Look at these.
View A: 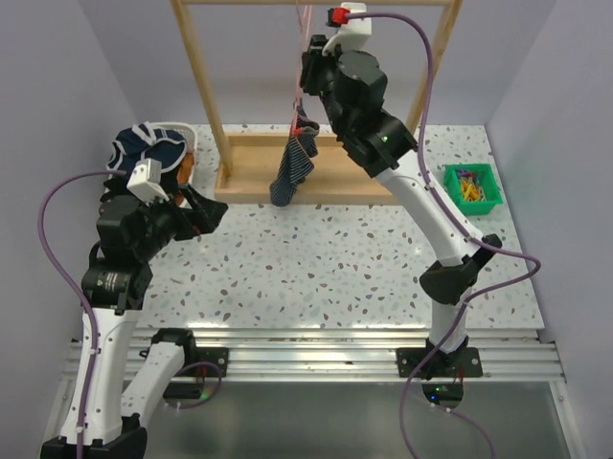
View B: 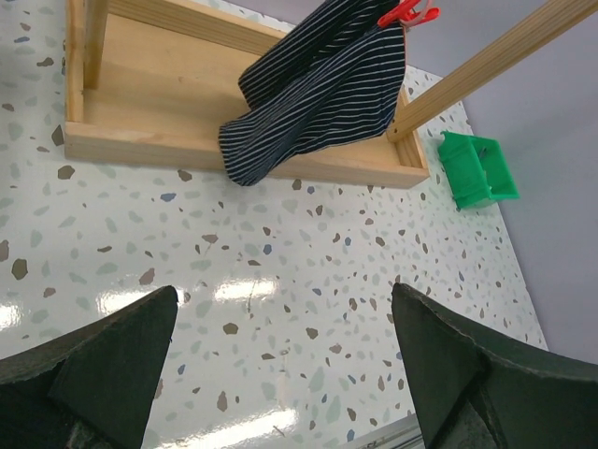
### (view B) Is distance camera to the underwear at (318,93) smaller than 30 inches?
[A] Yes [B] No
A

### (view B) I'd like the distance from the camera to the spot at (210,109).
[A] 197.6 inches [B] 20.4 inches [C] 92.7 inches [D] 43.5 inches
B

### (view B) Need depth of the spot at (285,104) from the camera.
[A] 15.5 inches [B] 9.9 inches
A

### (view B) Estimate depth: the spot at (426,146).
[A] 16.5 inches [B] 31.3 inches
B

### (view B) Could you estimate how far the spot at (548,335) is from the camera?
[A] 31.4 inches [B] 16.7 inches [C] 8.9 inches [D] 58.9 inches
A

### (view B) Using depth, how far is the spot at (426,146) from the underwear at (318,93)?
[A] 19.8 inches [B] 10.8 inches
A

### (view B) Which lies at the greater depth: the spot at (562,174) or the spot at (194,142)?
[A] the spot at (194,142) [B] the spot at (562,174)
B

